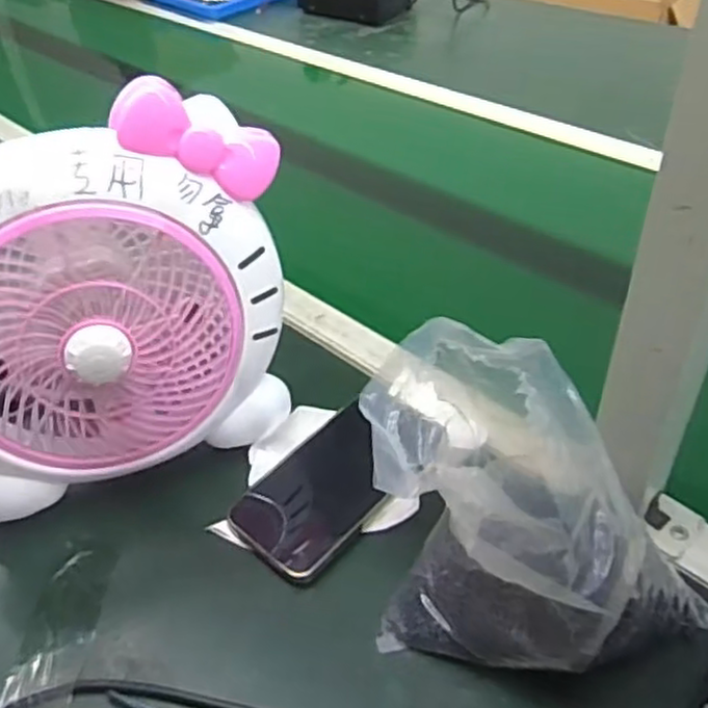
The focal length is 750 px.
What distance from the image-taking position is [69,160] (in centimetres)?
41.0

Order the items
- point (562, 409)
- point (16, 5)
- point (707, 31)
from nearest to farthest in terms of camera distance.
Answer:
point (707, 31)
point (562, 409)
point (16, 5)

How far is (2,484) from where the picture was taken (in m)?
0.51

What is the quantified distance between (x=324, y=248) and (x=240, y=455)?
43.2 cm

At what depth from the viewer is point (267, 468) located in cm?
55.3

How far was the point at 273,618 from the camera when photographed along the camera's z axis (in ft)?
1.58

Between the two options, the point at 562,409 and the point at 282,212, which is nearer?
the point at 562,409

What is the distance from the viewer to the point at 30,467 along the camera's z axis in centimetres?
49.0

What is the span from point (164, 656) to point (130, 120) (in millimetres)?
325

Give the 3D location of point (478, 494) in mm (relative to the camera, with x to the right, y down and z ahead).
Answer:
(67, 76, 418)

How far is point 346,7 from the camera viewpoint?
1244 millimetres

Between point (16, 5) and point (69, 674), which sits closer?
point (69, 674)

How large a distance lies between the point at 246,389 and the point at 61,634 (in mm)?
197

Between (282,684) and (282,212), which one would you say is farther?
(282,212)

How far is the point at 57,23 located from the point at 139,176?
160.5 cm

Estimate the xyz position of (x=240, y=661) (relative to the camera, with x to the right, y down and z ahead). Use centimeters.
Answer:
(-7.0, 18.7, 46.2)

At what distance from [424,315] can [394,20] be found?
63.9 cm

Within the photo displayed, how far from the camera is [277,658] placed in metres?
0.46

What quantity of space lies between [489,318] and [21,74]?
175.3 cm

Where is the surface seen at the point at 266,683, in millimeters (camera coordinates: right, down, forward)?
(-53, 196, 453)

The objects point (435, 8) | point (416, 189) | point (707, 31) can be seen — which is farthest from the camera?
point (435, 8)

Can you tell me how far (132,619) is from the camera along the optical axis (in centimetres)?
47.8

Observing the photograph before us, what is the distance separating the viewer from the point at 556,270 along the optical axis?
2.644 ft
